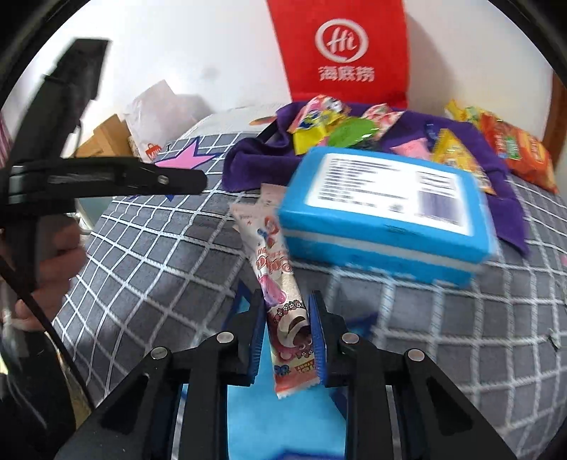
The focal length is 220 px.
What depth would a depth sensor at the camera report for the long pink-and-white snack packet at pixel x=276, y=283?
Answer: 10.3 cm
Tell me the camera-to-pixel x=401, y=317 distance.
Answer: 13.5 cm
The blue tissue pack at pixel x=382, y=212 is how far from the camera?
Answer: 12.6 cm
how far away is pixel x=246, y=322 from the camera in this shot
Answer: 8.7 cm
